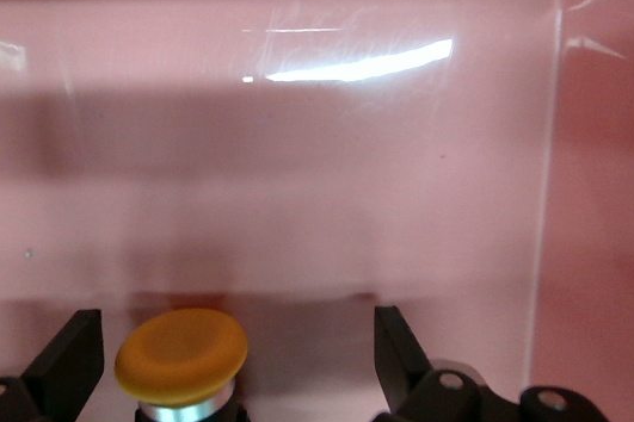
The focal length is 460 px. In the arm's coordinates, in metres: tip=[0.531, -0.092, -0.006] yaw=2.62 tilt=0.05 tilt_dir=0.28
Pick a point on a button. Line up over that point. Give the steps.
Button: at (180, 352)
Going straight down, the gripper lands at: (238, 316)
Error right in the picture ≈ -0.015 m
Error up in the picture ≈ 0.003 m
Picture right, in the arm's axes = (cos(yaw), sin(yaw)) = (cos(2.62), sin(2.62)) = (-0.867, 0.498)
Picture up, in the arm's axes = (-sin(yaw), cos(yaw)) = (-0.498, -0.867)
Move = error right · picture right + error up · picture up = -0.015 · (-0.867, 0.498) + 0.003 · (-0.498, -0.867) = (0.012, -0.010) m
New position = tip + move = (0.531, -0.092) + (0.012, -0.010) = (0.543, -0.102) m
Length of the move = √(0.012² + (-0.010)²) = 0.016 m
Lined up before moving (within 0.02 m)? 0.016 < 0.02, so yes
